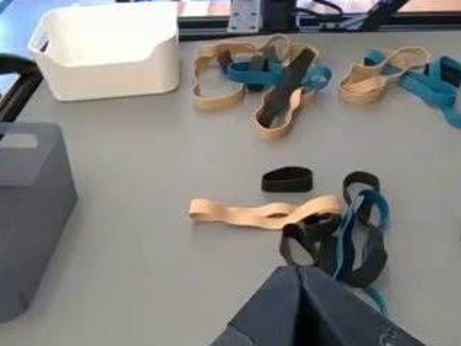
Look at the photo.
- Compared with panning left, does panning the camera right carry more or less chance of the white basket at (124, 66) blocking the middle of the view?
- Less.
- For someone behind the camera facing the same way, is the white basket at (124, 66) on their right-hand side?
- No.
